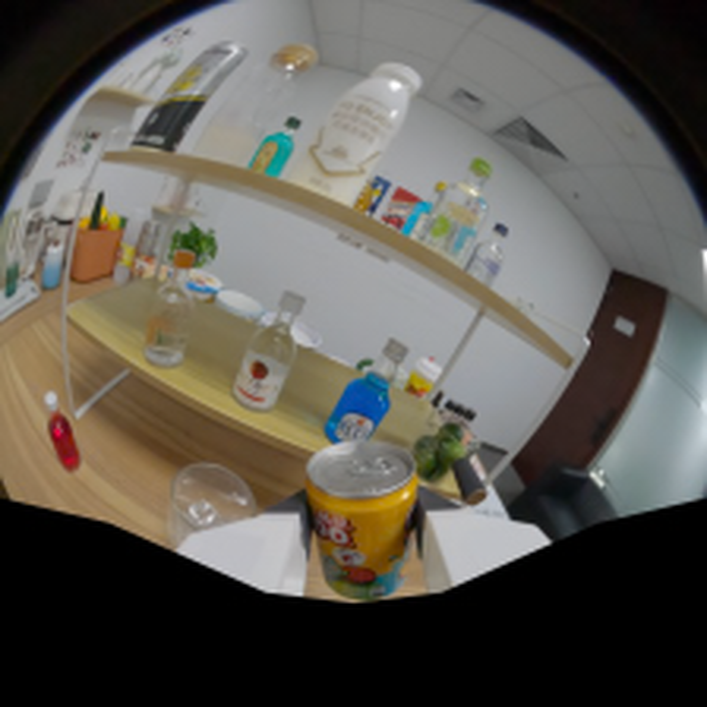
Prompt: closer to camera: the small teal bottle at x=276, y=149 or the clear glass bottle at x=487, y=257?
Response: the small teal bottle

